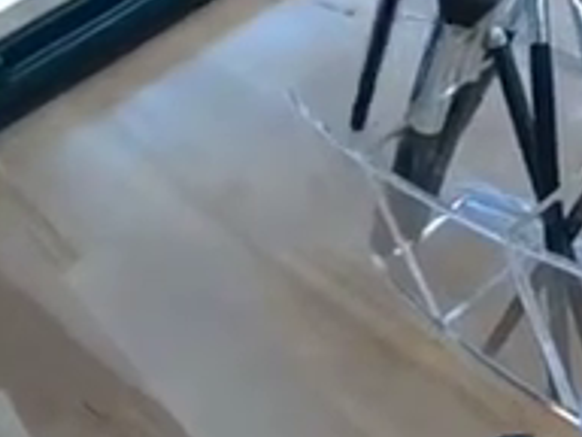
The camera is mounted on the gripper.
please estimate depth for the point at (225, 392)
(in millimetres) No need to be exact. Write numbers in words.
Three hundred sixty-three millimetres
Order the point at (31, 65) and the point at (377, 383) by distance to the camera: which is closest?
The point at (377, 383)
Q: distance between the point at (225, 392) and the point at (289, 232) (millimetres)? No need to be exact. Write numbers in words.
Eighty-six millimetres
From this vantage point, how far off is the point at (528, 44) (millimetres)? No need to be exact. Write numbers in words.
Two hundred eighty-four millimetres
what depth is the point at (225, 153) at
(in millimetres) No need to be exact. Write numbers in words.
Four hundred ninety-four millimetres
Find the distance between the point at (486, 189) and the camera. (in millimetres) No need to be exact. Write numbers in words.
Three hundred eighty-nine millimetres
